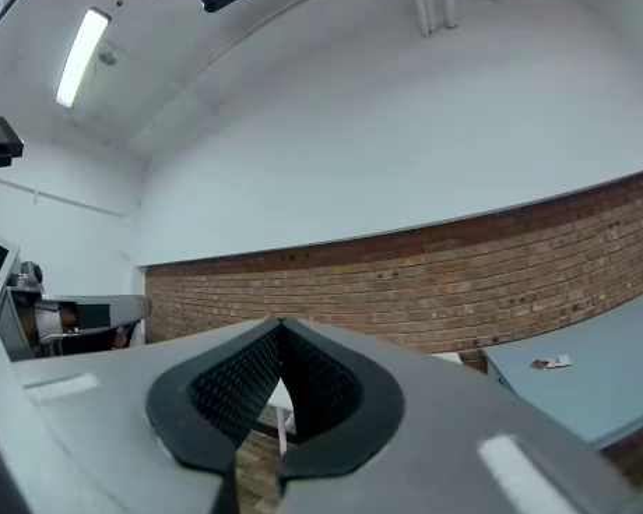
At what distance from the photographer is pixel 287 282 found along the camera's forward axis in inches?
54.54

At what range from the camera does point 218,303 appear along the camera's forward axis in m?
1.63

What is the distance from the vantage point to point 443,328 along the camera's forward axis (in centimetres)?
100.7

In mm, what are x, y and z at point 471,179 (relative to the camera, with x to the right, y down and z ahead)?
(723, -337, 870)

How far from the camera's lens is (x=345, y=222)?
1.11m

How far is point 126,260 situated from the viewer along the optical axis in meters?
2.16

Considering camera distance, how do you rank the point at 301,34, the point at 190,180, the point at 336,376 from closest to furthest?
1. the point at 336,376
2. the point at 301,34
3. the point at 190,180

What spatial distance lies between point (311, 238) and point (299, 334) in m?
1.09

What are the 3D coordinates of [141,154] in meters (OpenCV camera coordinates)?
(-2.692, -1.494, 2.237)

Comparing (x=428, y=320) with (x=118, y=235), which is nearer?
(x=428, y=320)

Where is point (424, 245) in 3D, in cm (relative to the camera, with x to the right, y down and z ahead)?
(53.8, -5.2, 107.5)

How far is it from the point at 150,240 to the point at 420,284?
2.73m

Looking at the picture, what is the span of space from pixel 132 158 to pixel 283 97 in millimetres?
2683

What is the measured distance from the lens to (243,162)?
1.46 m

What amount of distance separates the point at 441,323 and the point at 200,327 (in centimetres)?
182.8

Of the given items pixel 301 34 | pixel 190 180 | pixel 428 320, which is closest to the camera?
pixel 428 320

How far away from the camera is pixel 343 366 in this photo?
0.08m

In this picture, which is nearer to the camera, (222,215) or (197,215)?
(222,215)

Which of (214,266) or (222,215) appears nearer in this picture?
(222,215)

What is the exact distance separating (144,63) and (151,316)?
2.87 m

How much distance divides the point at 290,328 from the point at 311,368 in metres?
0.02

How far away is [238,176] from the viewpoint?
1469 mm

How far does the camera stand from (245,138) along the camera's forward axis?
4.872 feet
